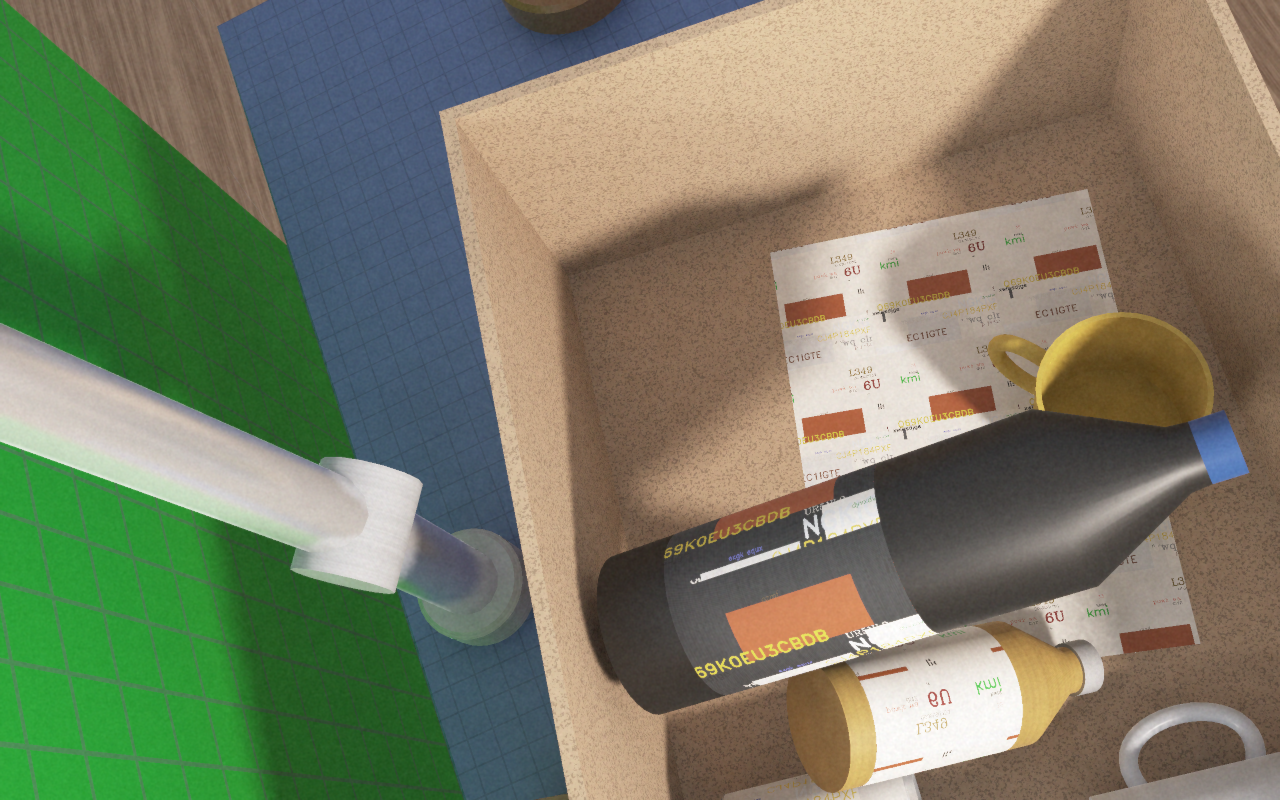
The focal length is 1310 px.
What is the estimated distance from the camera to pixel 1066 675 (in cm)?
71.5

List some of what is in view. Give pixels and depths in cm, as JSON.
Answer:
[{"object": "bottle", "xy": [933, 702], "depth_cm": 66.9}]

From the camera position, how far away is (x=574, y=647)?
0.644 metres

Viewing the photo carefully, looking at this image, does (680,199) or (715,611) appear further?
(680,199)

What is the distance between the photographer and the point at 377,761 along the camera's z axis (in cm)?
102.2

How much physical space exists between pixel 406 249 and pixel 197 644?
318 millimetres

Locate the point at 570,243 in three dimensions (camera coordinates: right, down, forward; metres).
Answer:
(-0.047, -0.106, 0.881)

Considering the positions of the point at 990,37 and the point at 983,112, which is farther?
the point at 983,112

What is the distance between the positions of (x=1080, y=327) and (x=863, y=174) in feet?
0.688

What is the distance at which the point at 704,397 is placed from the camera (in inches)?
34.23

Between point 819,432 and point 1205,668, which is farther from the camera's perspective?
point 819,432

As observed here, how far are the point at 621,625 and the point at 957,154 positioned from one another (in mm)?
421

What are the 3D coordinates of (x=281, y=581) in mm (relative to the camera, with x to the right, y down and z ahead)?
(-275, 139, 1002)

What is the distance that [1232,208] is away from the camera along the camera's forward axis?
0.690 meters

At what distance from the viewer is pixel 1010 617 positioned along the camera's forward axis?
778 millimetres

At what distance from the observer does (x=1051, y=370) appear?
76.2 centimetres

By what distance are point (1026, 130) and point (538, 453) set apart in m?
0.418

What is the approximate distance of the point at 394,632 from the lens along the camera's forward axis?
3.891 ft
